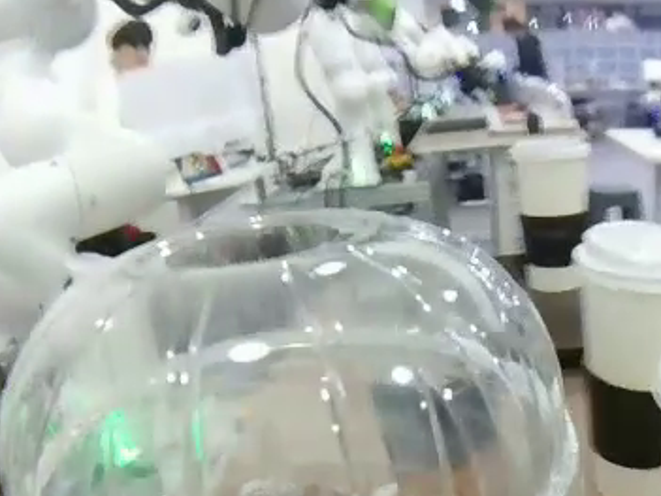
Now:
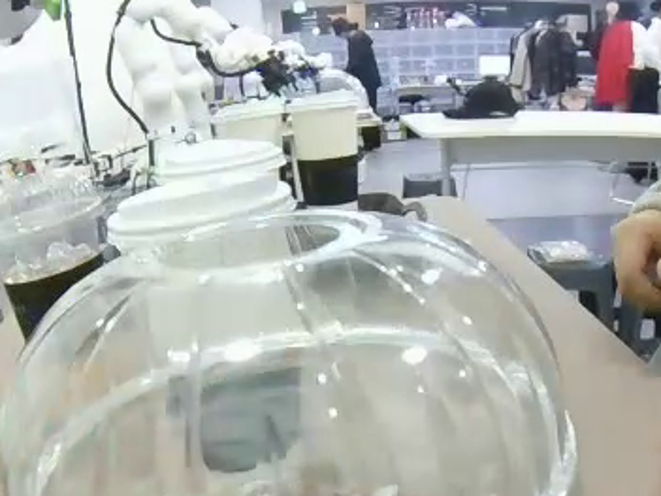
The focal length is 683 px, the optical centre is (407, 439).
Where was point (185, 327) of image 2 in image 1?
moved
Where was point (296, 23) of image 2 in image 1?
[456, 21]
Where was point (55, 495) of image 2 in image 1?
moved
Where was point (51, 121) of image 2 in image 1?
[237, 116]
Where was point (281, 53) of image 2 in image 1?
[477, 58]
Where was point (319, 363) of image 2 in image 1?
moved
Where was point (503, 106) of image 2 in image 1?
out of view
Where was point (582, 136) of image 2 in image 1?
out of view
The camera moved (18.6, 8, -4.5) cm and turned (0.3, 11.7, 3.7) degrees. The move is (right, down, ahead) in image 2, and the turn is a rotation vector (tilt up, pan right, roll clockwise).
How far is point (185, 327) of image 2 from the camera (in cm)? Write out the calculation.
Same point in image 1: it moved, so can't triangulate
Estimated depth ≈ 9.1 cm
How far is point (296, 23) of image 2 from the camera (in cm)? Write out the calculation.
Same point in image 1: (456, 21)
Lens distortion: too large to triangulate
Estimated depth ≈ 543.2 cm
